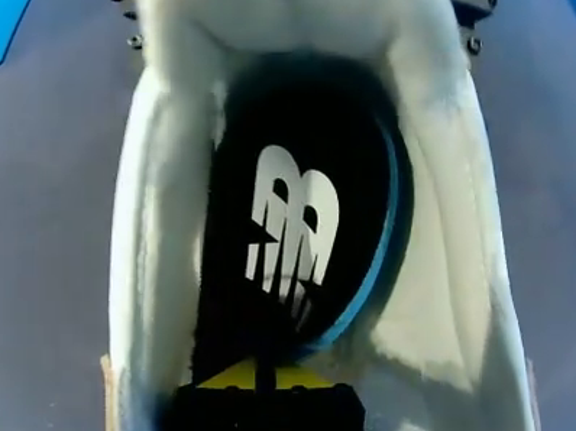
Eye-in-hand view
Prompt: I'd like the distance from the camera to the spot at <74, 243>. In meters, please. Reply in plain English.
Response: It's 0.145m away.

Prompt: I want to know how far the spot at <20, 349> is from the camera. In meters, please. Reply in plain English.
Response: That's 0.140m.

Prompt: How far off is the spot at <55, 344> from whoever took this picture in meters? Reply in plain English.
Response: About 0.140m from the camera.

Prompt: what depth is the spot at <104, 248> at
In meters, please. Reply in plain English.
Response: 0.144m, roughly.

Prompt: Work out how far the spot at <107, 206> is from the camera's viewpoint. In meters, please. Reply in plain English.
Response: 0.146m or so.

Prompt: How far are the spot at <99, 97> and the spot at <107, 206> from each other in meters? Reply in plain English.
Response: They're about 0.072m apart.

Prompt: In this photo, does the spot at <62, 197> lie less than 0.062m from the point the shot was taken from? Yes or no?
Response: No

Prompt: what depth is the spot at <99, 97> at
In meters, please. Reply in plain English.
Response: 0.154m.

